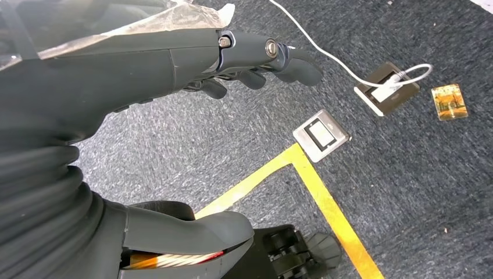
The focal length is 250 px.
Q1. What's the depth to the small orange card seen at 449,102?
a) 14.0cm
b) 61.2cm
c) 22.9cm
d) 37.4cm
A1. b) 61.2cm

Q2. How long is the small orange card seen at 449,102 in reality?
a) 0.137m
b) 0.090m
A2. b) 0.090m

